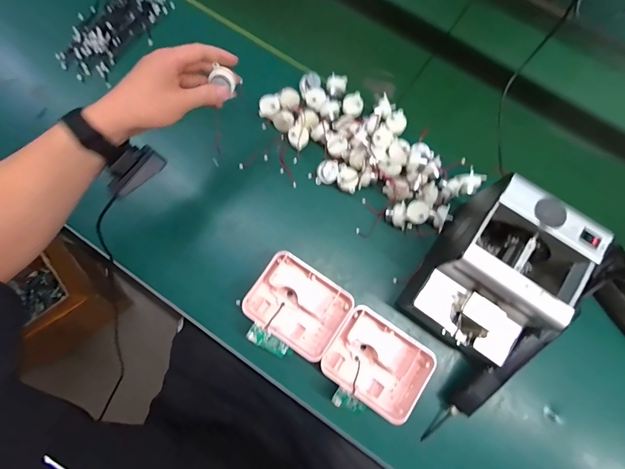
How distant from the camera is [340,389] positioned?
40.5cm

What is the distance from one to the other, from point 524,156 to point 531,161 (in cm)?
2.0

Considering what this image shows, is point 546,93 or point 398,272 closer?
point 398,272

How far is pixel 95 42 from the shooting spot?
0.538m

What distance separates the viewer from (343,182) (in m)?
0.481

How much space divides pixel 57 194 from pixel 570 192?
3.048 ft

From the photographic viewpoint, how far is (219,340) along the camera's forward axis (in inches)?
21.66

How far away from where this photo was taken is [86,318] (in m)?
1.015

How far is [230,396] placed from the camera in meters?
0.535

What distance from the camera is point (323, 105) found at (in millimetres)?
508

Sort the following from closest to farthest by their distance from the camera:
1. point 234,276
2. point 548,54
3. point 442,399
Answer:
point 442,399 < point 234,276 < point 548,54

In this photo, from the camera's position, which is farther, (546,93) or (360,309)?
(546,93)

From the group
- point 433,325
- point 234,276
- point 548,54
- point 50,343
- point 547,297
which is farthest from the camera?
point 50,343

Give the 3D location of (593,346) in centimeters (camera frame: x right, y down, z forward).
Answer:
(40.9, 16.2, 46.7)

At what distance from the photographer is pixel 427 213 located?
0.466m

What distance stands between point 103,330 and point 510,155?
51.38 inches

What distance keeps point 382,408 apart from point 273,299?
20.1cm

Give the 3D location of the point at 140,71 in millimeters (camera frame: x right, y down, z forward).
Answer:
(-179, -170, 334)

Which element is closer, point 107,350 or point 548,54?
point 548,54

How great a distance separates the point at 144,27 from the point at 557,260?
2.398 feet

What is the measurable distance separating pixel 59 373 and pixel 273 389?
855mm

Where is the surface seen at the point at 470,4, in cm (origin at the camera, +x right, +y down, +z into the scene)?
(30.1, -43.7, 60.9)

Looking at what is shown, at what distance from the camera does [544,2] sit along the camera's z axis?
594mm
